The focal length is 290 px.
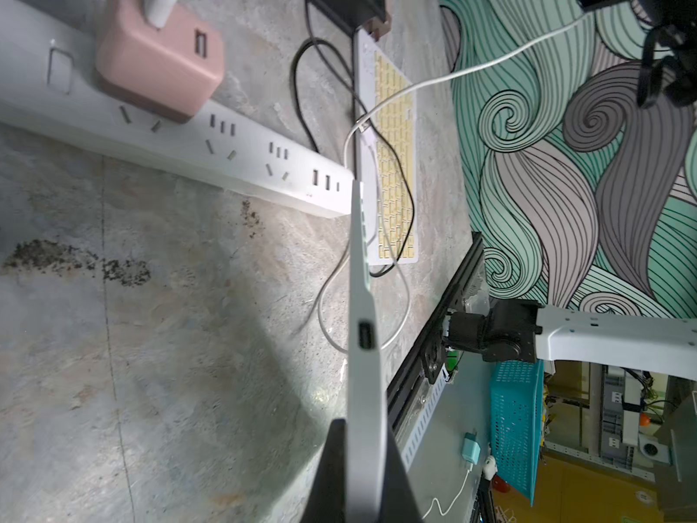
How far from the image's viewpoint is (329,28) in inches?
11.87

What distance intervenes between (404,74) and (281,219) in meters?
0.298

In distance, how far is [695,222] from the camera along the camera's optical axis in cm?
51.6

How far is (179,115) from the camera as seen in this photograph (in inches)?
6.06

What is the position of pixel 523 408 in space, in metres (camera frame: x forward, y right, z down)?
(0.683, 0.419, 0.329)

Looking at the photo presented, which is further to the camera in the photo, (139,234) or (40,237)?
(139,234)

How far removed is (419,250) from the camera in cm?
45.7

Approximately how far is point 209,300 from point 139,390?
6.0 cm

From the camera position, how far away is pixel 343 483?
6.6 centimetres

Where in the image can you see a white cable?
(463, 73)

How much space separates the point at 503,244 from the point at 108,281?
762mm

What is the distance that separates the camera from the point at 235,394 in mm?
213

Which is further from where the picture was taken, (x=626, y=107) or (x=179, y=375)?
(x=626, y=107)

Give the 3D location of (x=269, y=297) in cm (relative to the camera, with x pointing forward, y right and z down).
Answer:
(23.9, -6.3, 2.8)

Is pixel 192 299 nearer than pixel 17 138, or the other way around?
pixel 17 138

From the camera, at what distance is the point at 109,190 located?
16.3 centimetres

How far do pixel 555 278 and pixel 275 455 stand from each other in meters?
0.722

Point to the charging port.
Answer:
(365,336)

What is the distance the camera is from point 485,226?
0.725 m
